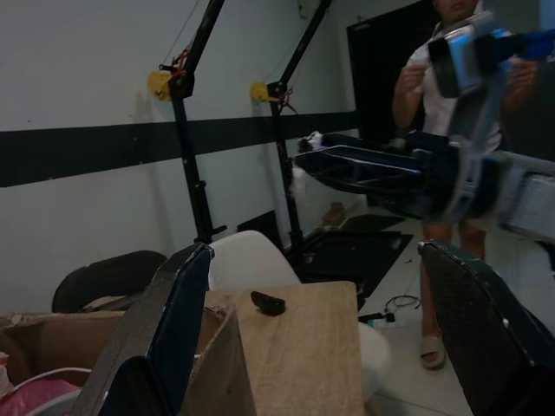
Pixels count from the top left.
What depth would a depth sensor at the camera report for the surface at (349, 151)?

21.7 cm.

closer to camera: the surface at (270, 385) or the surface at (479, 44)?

The surface at (479, 44).

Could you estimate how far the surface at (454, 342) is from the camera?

8.8 cm.

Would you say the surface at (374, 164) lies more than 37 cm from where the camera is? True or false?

False.

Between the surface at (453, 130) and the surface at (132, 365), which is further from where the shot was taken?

The surface at (453, 130).

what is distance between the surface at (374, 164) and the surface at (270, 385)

37.2 cm.

